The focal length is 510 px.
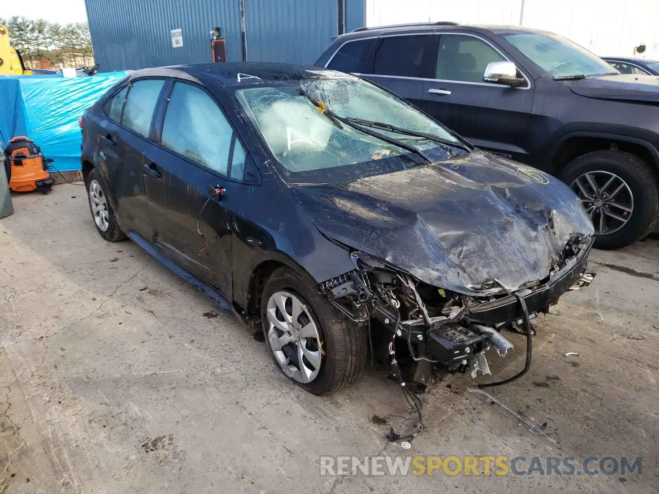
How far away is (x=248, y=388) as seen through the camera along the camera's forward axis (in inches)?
118

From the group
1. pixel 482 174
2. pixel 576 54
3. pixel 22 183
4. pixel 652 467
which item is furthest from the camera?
pixel 22 183

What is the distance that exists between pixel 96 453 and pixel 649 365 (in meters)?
3.22

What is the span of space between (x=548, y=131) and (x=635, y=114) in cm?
74

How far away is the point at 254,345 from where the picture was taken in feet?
11.3

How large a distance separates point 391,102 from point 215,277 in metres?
1.93

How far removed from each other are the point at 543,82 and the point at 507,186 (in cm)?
256

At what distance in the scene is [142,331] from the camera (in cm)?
363

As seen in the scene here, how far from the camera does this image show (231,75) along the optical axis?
357 centimetres

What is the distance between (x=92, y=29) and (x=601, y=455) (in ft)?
77.4

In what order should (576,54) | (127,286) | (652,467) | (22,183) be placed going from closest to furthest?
(652,467), (127,286), (576,54), (22,183)

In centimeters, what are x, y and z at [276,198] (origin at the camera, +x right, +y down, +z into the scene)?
(-29, -27, 280)

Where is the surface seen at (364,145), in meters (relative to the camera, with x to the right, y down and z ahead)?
(0.23, -0.66, 3.32)

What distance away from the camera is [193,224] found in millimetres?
3412

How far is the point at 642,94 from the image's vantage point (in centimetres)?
448

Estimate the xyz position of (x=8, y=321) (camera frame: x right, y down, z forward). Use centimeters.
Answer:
(-237, 55, 377)

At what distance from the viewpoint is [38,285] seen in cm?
437

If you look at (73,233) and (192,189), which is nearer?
(192,189)

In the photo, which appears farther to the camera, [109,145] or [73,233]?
[73,233]

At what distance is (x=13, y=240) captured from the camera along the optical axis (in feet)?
17.9

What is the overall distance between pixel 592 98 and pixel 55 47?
4492 centimetres

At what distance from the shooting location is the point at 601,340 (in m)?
3.44

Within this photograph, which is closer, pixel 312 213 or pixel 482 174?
pixel 312 213
